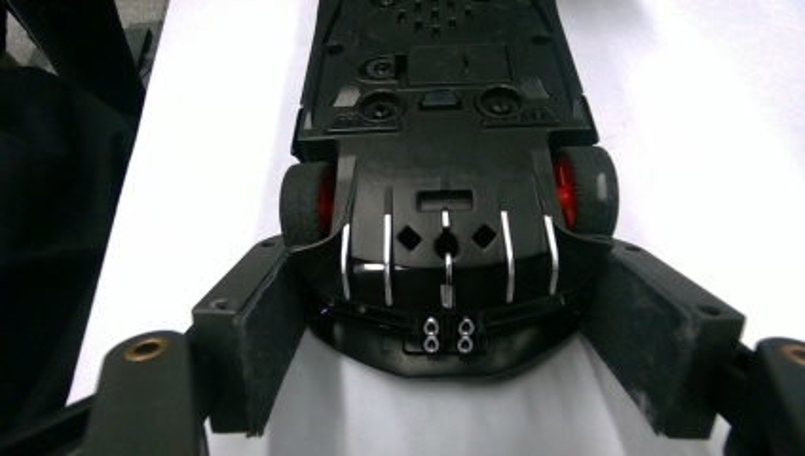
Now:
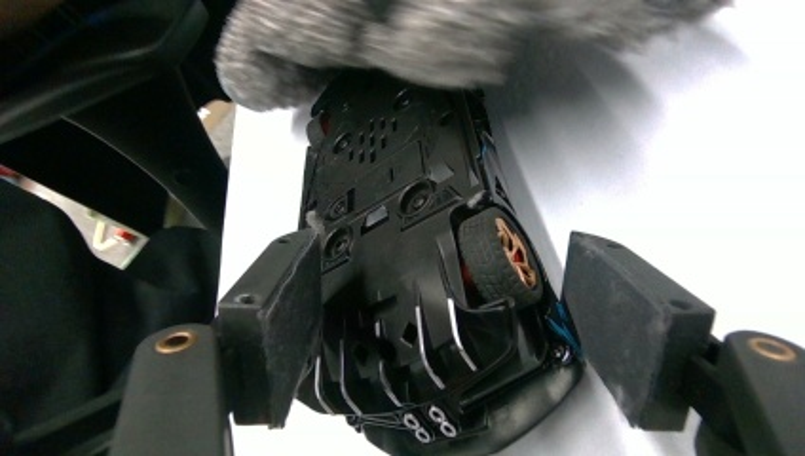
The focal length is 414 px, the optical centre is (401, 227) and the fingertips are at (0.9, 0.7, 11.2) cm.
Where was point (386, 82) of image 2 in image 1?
out of view
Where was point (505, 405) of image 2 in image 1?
[509, 336]
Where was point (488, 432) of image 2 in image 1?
[488, 356]
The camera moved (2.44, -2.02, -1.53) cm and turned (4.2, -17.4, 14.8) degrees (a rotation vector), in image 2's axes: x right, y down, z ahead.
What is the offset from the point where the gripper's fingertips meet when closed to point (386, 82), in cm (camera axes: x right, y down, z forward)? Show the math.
Match in image 1: out of view, so can't triangulate
Depth: about 14.5 cm
Right of the camera = (x - centre x) * depth / focal length = (386 - 401) * 14.5 / 414 = -0.5 cm
Down from the camera = (y - centre y) * depth / focal length = (82 - 227) * 14.5 / 414 = -5.1 cm
From the fingertips = (right, down, depth) - fingertips = (-0.5, -5.1, 14.5) - (0.9, 0.7, 11.2) = (-1.4, -5.8, 3.3) cm
Is that point where the fingertips would close? no
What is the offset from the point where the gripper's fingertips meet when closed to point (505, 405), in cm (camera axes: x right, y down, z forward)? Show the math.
Match in image 1: (509, 336)
Lens distortion: small
Corrected for the turn = (509, 336) rotated by (-4.2, 17.4, -14.8) degrees = (698, 333)
Parallax in x = 698 - 505 = 193 px
Pixels from centre = 698 - 401 = 297 px
Depth = (focal length * move right - pixels from centre * move ahead) / parallax = (414 * 2.44 - 297 * (-1.53)) / 193 = (1010.16 - (-454.41)) / 193 = 1464.57 / 193 = 7.6 cm
Right of the camera = (x - centre x) * depth / focal length = (505 - 401) * 7.6 / 414 = 1.9 cm
Down from the camera = (y - centre y) * depth / focal length = (405 - 227) * 7.6 / 414 = 3.3 cm
From the fingertips = (right, down, depth) - fingertips = (1.9, 3.3, 7.6) - (0.9, 0.7, 11.2) = (1.0, 2.6, -3.6) cm
Is that point where the fingertips would close? maybe
